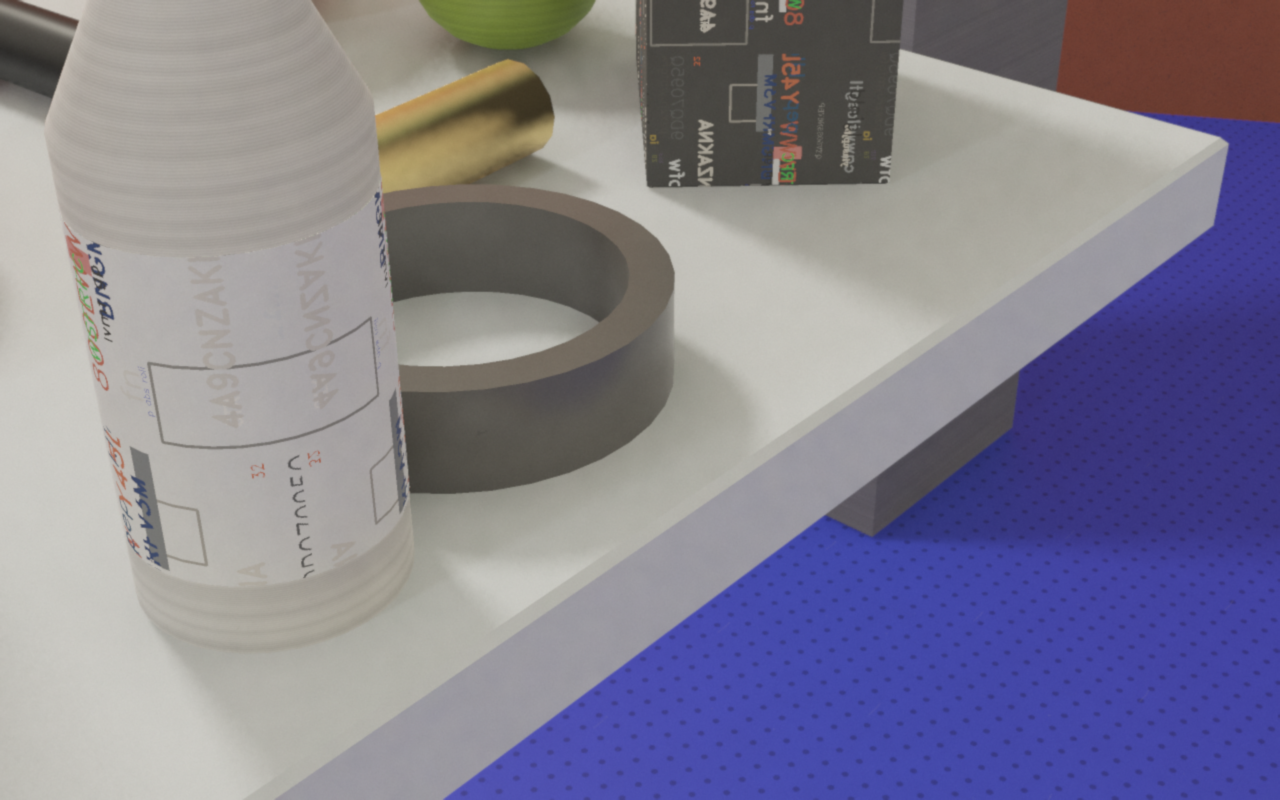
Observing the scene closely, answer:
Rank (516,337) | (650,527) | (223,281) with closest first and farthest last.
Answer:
(223,281)
(650,527)
(516,337)

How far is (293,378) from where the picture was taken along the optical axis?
0.915 feet

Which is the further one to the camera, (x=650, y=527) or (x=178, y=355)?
(x=650, y=527)

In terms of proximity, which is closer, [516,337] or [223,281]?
[223,281]

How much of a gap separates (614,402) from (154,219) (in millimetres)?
118

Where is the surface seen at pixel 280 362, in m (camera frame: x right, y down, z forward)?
(-0.058, -0.006, 0.277)

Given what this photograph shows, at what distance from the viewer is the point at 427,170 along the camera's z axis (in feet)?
1.455

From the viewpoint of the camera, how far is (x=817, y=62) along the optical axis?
0.451 meters

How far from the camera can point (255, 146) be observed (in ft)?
0.849

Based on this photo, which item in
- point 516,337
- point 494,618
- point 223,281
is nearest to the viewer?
point 223,281

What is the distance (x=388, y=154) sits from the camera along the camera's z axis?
0.435 meters

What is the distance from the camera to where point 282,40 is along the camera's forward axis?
10.31 inches

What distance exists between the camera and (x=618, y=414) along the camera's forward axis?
356 mm

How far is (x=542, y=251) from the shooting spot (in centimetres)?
40.9

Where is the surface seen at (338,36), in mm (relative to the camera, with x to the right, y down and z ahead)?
(-100, -120, 572)

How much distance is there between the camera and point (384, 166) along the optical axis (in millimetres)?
433

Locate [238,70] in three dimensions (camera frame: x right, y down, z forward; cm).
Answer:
(-6.0, -4.9, 25.7)

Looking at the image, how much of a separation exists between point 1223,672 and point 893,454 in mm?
1352

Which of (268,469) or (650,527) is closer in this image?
(268,469)

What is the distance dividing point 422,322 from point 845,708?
1.253 m

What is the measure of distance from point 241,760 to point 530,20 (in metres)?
0.310

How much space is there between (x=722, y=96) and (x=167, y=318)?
22.0 cm

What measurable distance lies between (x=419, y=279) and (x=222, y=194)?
15.6 centimetres
